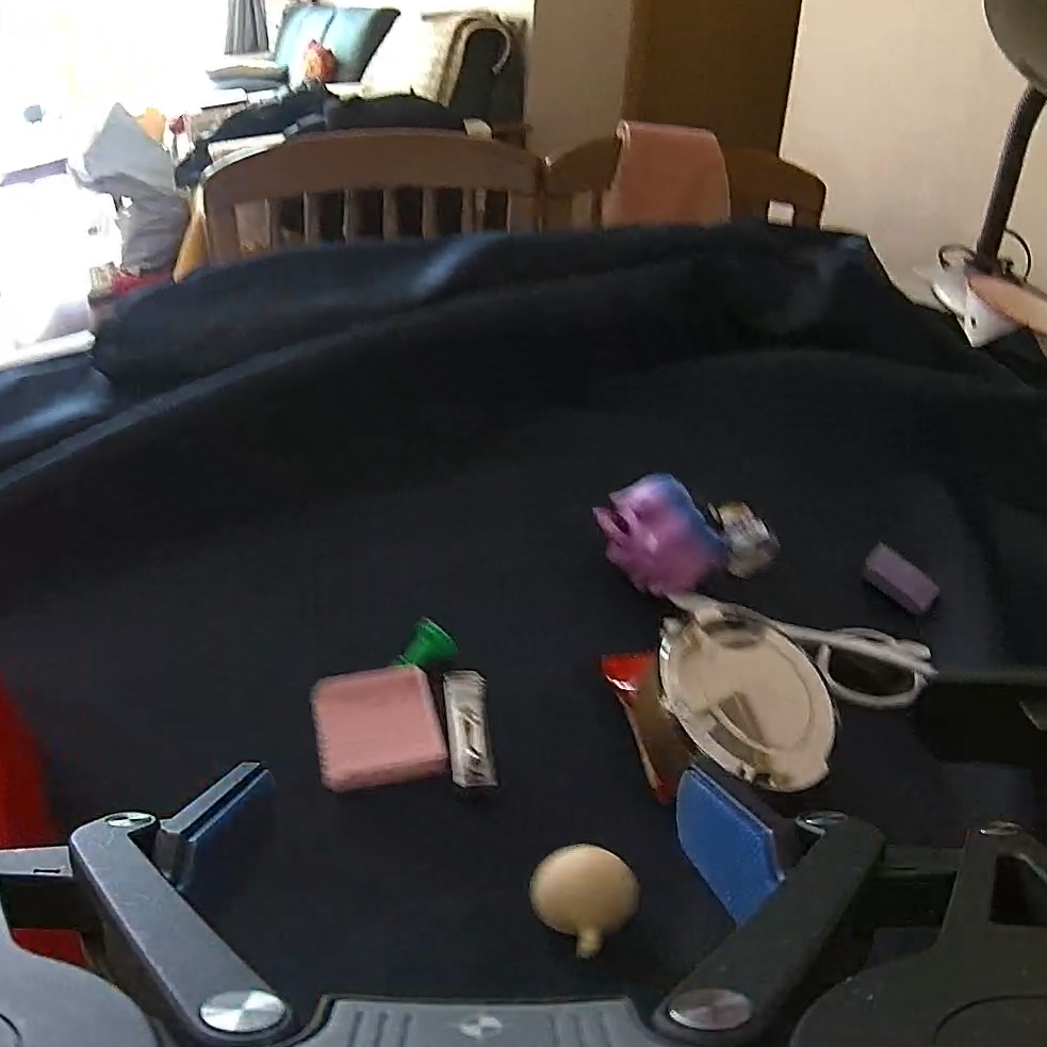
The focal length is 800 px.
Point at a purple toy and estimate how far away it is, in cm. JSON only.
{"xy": [660, 540], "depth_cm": 31.9}
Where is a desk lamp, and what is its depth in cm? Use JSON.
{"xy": [1041, 87], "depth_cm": 43.2}
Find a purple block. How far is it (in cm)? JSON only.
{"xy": [901, 578], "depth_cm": 34.5}
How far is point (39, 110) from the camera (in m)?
3.12
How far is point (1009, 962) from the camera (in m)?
0.06
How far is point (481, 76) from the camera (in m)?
1.79
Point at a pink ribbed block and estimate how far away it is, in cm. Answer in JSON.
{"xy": [378, 742], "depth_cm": 28.1}
